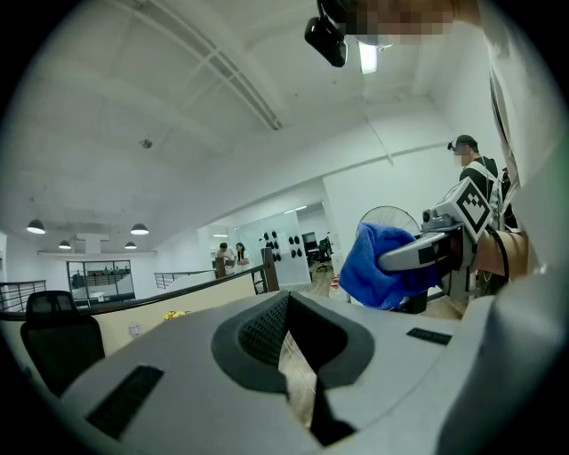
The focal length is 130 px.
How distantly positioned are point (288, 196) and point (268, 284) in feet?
9.280

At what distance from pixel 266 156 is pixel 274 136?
453 mm

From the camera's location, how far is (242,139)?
2.591m

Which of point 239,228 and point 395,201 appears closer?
point 395,201

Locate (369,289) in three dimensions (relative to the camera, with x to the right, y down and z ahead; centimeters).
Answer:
(10.1, 7.7, 13.7)

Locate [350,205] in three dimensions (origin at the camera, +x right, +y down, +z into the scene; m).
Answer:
(0.900, -0.274, 1.739)

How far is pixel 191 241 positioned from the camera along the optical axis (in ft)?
12.427

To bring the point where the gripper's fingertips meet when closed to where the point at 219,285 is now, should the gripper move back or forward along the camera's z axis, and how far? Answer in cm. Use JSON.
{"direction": "forward", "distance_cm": 112.5}

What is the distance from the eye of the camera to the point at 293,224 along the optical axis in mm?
4143

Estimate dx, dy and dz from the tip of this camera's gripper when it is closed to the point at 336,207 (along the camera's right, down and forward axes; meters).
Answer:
(0.713, -0.309, 1.715)

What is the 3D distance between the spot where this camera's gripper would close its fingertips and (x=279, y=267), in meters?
4.335

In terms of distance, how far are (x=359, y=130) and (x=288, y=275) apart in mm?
4082

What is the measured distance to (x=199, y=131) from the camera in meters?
1.995

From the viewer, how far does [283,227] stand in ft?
14.045

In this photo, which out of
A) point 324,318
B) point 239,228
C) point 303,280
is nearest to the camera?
point 324,318

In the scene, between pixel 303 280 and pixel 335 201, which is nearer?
pixel 335 201

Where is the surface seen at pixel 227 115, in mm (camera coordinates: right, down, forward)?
(-1067, -2013, 1910)

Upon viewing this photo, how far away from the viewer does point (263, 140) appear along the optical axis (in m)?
2.374

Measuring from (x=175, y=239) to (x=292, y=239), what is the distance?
4.310 meters

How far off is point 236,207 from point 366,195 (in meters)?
2.286

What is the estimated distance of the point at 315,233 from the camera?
4.510 metres

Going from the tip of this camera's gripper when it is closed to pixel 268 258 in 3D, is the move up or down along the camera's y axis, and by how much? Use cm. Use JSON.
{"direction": "down", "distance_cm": 52.9}

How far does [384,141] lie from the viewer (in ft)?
4.930

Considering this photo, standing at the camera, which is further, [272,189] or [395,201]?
[272,189]

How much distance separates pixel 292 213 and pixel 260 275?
2446 millimetres

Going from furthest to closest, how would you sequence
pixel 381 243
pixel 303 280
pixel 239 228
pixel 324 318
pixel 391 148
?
pixel 239 228
pixel 303 280
pixel 391 148
pixel 381 243
pixel 324 318

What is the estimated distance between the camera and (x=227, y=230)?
4778 millimetres
